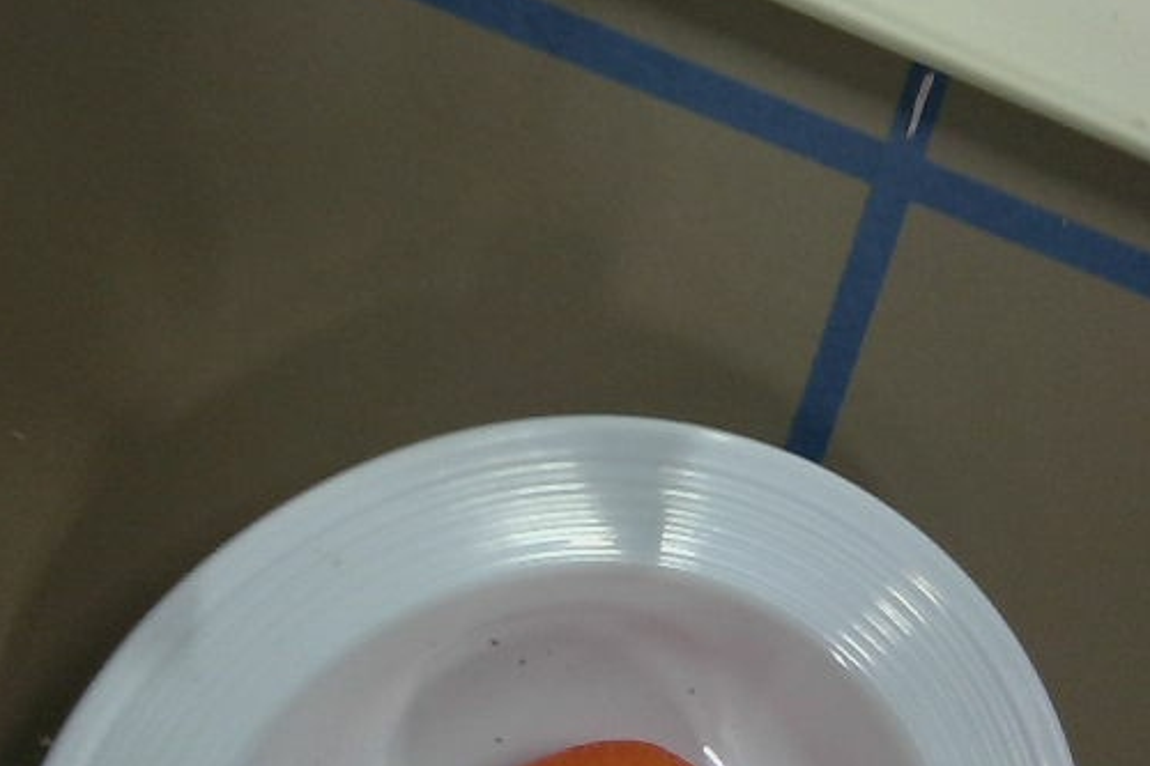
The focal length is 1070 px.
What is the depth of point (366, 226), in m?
0.22
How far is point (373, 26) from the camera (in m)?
0.22
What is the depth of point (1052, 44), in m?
0.24
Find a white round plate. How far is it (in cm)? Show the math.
Position in the image: (491, 599)
Edges: (111, 659), (1026, 659)
Size in the image = 1026 - 111 = 915 px
Real size ~ 17.2 cm
Depth = focal length * real size / size in the image = 1070 * 17.2 / 915 = 20.1 cm
